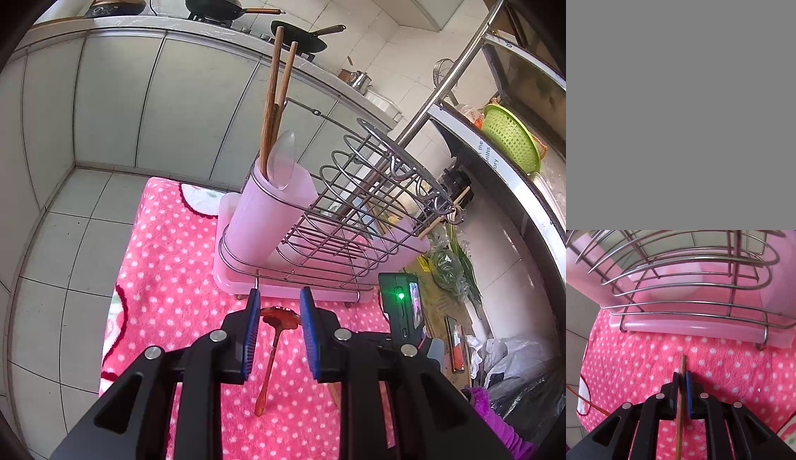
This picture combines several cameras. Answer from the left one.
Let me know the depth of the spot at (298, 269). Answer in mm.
300 millimetres
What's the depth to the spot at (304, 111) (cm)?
84.8 centimetres
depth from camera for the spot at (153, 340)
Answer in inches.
7.3 inches
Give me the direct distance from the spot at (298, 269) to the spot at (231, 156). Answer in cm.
83.8 centimetres
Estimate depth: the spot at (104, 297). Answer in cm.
53.1 centimetres
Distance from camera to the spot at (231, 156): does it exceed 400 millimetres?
Yes
